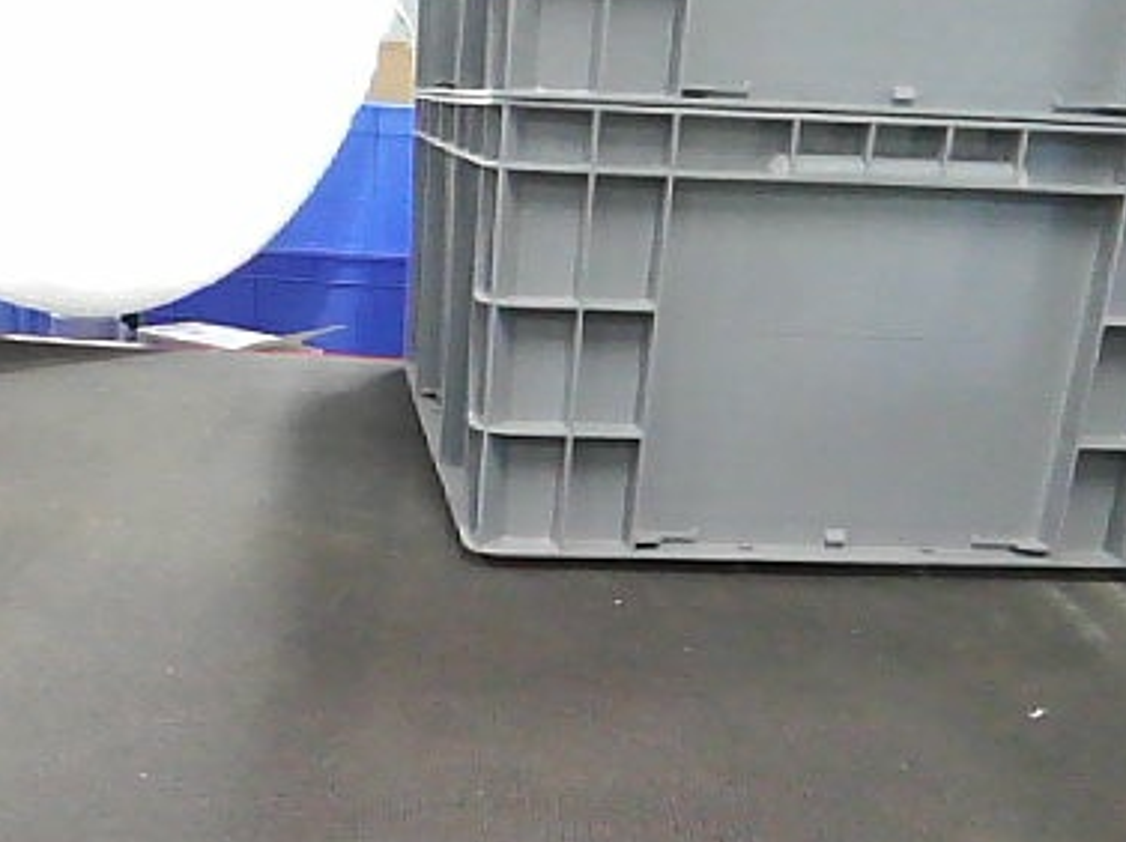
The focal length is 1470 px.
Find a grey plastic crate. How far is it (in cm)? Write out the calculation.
Location: (855, 261)
Opposite edges: (835, 559), (853, 121)
Size in pixels = sqrt((853 - 835)^2 + (559 - 121)^2) = 438 px
True size: about 22.1 cm
Distance from the camera = focal length * true size / size in pixels = 1470 * 22.1 / 438 = 74.2 cm
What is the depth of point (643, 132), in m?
0.716
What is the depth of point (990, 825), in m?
0.537
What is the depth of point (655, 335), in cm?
74.7
